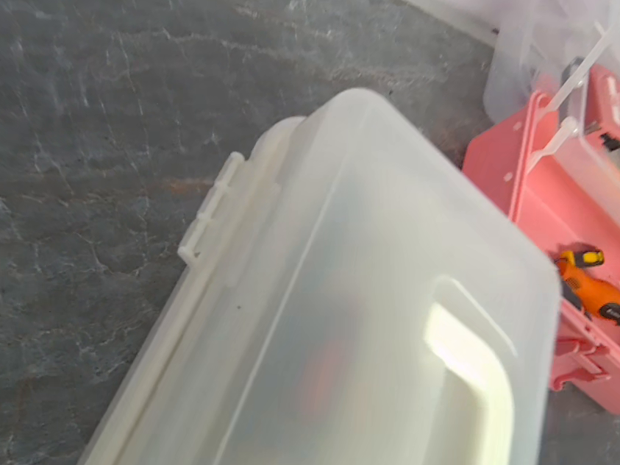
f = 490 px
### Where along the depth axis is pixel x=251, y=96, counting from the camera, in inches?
12.5 in.

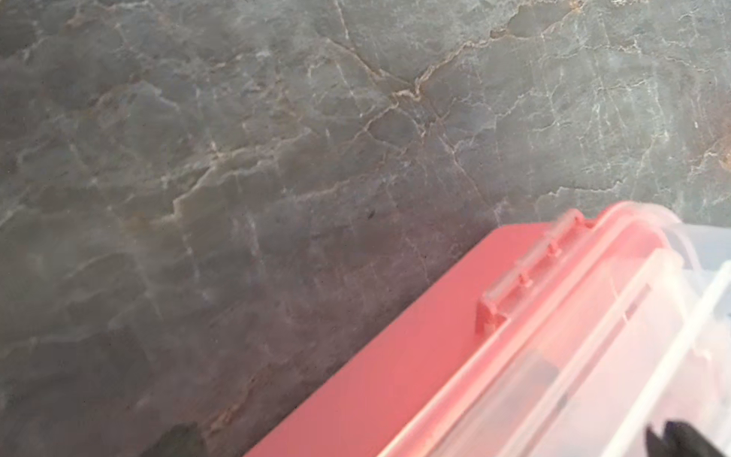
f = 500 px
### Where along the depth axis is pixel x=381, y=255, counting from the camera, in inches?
8.2 in.

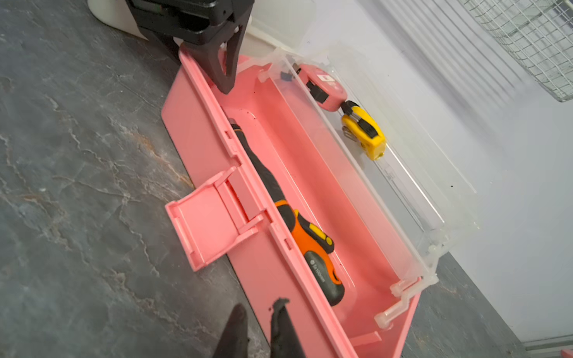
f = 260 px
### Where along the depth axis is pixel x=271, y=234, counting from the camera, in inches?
6.8 in.

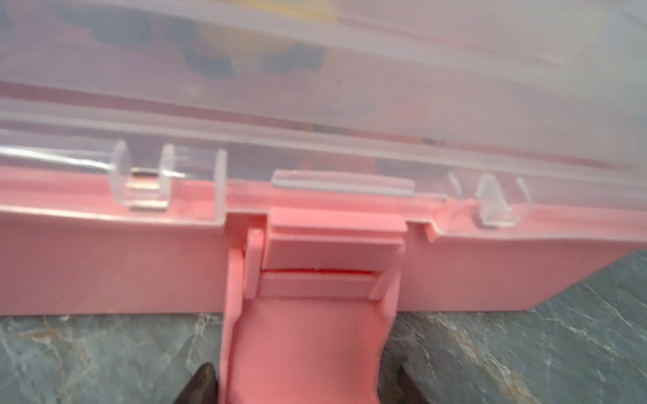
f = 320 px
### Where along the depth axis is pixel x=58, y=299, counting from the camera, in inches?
3.8 in.

